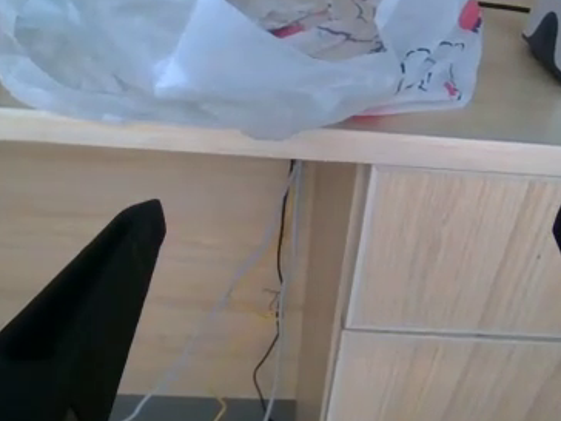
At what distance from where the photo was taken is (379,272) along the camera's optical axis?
33.0 cm

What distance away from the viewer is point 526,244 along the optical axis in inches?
12.00

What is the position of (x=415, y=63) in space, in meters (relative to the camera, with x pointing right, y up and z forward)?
(0.070, 0.076, 0.263)

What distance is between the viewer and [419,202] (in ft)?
0.958

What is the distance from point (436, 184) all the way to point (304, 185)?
1.716ft

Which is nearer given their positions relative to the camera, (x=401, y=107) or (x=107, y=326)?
(x=107, y=326)

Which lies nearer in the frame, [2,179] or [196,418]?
[2,179]

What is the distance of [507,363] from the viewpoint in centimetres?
37.4

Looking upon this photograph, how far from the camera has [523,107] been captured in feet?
0.987

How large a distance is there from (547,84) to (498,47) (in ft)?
0.248

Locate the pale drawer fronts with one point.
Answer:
[558, 272]

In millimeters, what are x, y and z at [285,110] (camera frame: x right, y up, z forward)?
(2, 44, 229)

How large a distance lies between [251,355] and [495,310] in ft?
2.496

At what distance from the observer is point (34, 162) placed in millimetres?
842

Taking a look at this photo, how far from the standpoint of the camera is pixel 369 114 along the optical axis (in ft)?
0.894

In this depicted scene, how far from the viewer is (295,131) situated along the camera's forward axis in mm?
239
